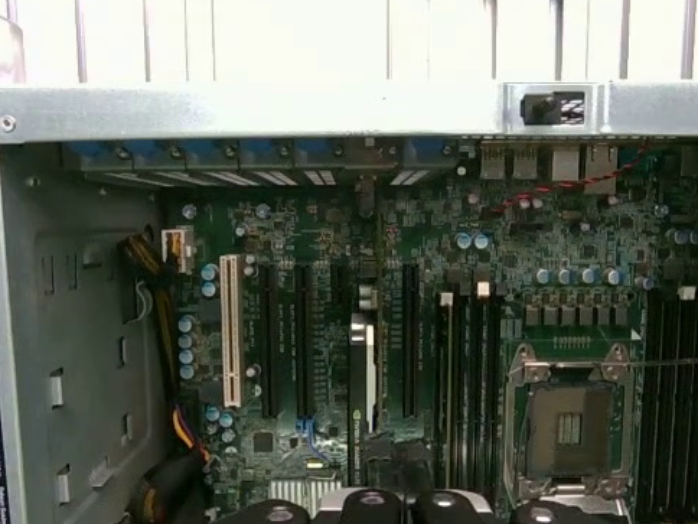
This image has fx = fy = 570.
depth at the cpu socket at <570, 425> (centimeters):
33
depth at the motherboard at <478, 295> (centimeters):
31
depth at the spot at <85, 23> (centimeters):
34
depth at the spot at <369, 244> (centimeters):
33
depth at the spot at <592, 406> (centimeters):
33
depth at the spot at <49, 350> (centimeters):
21
